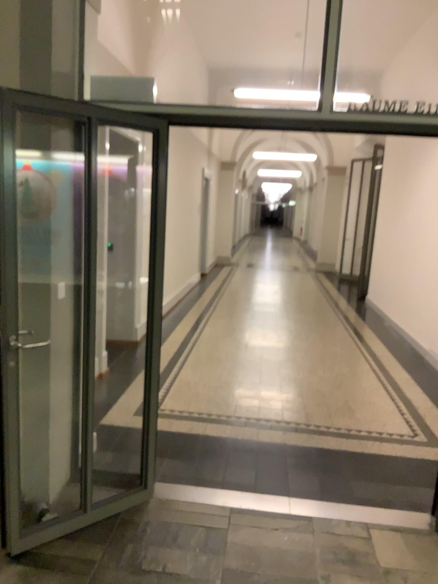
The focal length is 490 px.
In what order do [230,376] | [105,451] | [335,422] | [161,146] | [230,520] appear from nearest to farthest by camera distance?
[161,146] → [230,520] → [105,451] → [335,422] → [230,376]

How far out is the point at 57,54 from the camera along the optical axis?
8.06ft

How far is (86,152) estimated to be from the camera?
7.47 feet

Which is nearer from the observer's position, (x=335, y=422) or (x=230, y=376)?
(x=335, y=422)

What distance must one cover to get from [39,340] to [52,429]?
1.76 feet

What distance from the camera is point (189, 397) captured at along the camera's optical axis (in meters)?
4.28

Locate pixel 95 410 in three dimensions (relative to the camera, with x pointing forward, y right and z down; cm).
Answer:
(332, -83, 85)

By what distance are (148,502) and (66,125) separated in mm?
2067

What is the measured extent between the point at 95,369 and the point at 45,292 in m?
0.47

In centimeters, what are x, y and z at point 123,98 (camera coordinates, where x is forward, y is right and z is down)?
(265, -51, -101)

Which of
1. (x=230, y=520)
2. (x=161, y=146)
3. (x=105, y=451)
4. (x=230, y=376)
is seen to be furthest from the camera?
(x=230, y=376)

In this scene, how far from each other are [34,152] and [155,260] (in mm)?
789

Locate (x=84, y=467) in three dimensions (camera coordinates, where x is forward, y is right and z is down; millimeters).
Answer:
(2512, -685, 933)

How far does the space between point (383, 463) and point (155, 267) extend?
2.09 meters

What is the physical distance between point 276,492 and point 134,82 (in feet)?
8.32

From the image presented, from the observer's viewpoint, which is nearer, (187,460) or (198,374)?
(187,460)

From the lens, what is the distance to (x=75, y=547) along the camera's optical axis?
94.1 inches

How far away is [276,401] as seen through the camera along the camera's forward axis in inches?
169

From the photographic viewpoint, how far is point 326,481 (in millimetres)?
3076

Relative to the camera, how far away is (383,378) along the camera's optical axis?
16.1 ft

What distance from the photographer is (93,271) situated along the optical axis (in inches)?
92.3

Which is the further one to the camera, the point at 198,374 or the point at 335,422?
the point at 198,374

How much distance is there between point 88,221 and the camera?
232 cm
